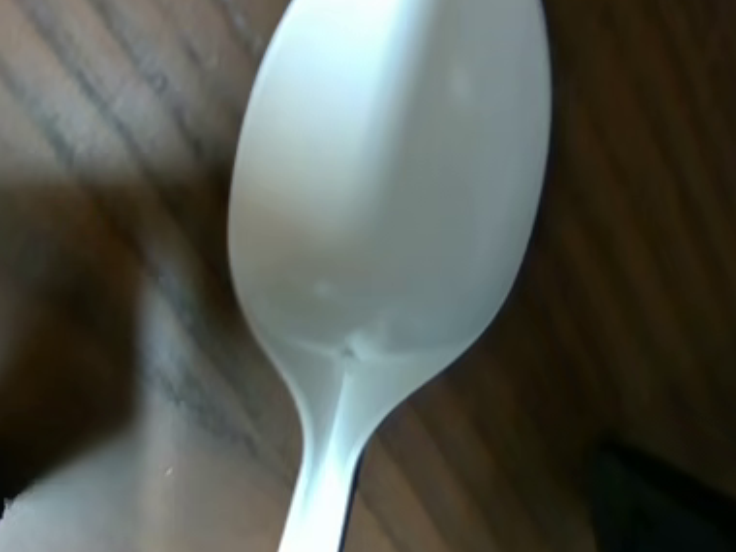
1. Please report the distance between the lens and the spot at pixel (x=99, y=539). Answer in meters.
Approximately 0.097 meters
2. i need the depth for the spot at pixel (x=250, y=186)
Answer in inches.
Approximately 3.0 inches
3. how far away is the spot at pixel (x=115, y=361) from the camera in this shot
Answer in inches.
Approximately 3.4 inches
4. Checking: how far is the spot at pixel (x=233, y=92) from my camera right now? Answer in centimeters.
Approximately 7.3 centimeters
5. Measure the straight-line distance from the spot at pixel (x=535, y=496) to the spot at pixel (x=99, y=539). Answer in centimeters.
Approximately 6.9 centimeters
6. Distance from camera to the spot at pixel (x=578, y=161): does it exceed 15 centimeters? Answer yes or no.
No
